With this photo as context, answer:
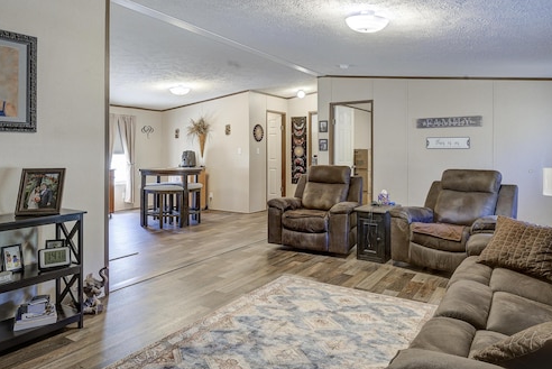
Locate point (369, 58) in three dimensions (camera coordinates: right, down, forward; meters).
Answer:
(1.17, -1.58, 4.98)

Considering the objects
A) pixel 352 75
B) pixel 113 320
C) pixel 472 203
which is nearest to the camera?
pixel 113 320

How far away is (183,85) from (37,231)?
14.5ft

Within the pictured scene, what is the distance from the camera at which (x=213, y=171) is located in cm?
832

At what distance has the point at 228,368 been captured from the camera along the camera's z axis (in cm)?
215

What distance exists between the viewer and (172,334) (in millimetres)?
2538

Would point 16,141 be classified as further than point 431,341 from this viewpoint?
Yes

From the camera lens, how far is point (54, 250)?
102 inches

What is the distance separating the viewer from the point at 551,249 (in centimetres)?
250

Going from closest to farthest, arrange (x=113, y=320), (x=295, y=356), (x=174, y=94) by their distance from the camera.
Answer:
(x=295, y=356)
(x=113, y=320)
(x=174, y=94)

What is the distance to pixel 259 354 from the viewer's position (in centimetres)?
231

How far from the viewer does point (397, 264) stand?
4.29 m

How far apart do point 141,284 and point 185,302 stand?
0.64 metres

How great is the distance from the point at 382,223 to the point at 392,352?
2.12 m

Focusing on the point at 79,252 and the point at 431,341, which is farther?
the point at 79,252

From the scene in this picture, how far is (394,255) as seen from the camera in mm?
4193

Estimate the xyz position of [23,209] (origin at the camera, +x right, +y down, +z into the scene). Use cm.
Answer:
(-156, 15, 244)

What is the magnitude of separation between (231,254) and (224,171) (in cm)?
369

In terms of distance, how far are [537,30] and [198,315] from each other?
3.64 meters

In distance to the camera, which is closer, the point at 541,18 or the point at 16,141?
the point at 16,141

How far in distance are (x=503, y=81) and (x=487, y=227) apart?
296 centimetres

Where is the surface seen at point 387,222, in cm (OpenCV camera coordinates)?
(121, 41, 440)

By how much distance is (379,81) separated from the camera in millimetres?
6181
